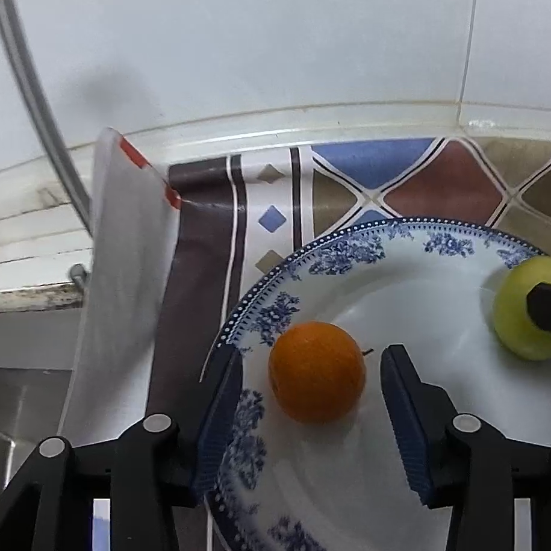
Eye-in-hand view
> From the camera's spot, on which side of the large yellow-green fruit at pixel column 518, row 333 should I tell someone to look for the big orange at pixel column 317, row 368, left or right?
left
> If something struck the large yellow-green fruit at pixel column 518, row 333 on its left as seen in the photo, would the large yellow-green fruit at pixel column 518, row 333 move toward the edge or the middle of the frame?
the edge
